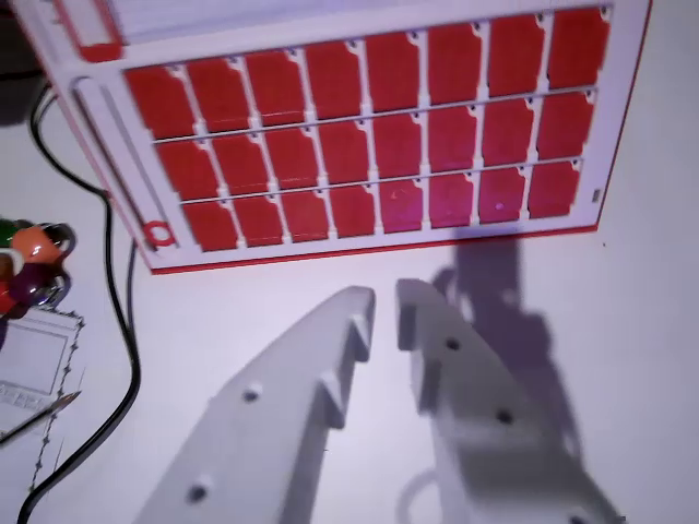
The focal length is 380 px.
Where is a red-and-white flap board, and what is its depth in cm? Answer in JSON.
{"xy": [379, 126], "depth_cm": 21.4}
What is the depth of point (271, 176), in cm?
23.1
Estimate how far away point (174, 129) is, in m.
0.21
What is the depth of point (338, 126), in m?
0.21
